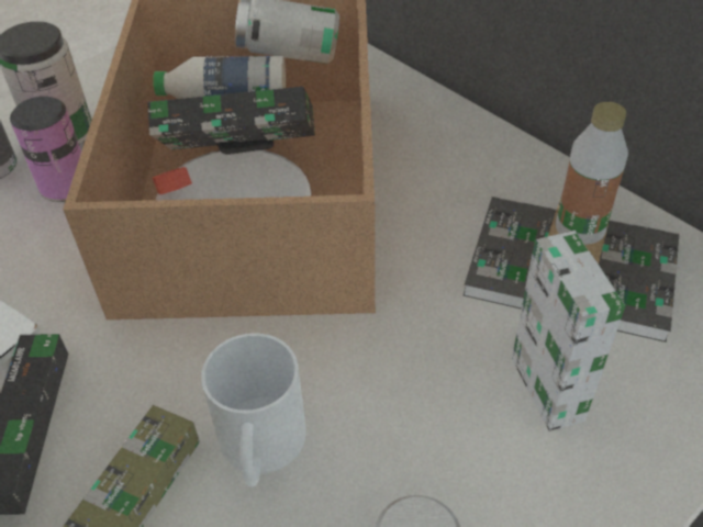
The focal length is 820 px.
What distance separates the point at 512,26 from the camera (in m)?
1.046

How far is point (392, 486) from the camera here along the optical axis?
765mm

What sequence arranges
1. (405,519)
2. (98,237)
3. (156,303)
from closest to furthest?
1. (405,519)
2. (98,237)
3. (156,303)

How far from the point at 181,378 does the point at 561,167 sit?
55.5cm

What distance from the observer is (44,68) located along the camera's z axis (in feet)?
3.338

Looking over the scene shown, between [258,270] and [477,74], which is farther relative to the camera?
[477,74]

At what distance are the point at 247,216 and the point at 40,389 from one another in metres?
0.267

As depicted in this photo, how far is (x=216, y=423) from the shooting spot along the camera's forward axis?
0.738 meters

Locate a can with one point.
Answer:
[47, 144]

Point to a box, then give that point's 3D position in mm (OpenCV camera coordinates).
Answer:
(232, 118), at (-137, -168, 940)

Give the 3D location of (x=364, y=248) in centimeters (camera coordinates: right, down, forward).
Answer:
(1.3, -1.5, 83.0)

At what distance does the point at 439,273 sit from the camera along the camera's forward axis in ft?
3.097

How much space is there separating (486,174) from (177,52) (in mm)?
447

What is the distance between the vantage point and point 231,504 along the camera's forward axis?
757 millimetres

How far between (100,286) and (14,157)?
32.8cm

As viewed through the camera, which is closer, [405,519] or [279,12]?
[405,519]

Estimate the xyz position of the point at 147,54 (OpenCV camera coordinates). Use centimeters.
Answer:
(-27.1, -27.8, 108.5)

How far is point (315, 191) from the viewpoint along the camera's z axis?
1.040 metres

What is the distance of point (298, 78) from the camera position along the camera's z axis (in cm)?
114.0

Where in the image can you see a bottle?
[221,76]
